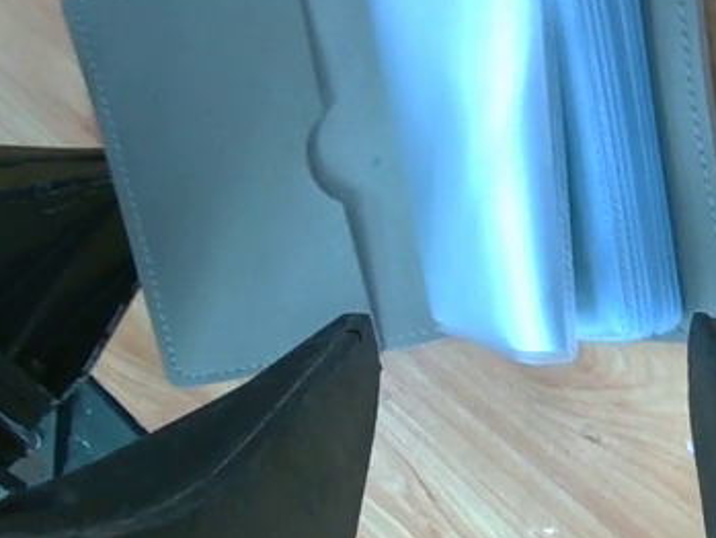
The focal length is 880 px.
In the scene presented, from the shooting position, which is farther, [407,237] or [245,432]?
[407,237]

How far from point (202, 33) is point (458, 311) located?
0.09m

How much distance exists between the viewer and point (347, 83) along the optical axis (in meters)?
0.21

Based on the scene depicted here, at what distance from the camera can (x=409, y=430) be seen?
10.51 inches

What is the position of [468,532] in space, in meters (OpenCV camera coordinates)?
(0.034, 0.078, 0.262)

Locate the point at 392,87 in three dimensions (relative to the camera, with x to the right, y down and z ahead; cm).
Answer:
(0.9, -4.2, 20.5)

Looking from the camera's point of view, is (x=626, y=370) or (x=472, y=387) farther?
(x=472, y=387)

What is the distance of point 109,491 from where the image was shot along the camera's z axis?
0.08 meters

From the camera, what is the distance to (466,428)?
0.25 m

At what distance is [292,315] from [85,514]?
15.8 cm

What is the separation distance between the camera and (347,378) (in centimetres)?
12.7

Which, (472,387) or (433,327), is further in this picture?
(472,387)

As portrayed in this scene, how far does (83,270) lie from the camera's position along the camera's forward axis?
254 millimetres

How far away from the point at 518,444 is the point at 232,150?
0.11 meters

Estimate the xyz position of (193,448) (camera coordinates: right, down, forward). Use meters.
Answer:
(-0.016, 0.018, 0.093)

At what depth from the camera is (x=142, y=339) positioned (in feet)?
1.19

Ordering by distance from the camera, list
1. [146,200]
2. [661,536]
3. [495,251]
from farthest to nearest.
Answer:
1. [146,200]
2. [661,536]
3. [495,251]

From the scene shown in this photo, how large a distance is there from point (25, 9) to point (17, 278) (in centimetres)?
14.9

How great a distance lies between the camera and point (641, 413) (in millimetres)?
204

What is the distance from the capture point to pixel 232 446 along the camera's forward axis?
9.2 cm

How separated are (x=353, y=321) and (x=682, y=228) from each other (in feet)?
0.26

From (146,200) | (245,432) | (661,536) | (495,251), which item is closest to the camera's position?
(245,432)

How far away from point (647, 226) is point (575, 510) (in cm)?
9.0
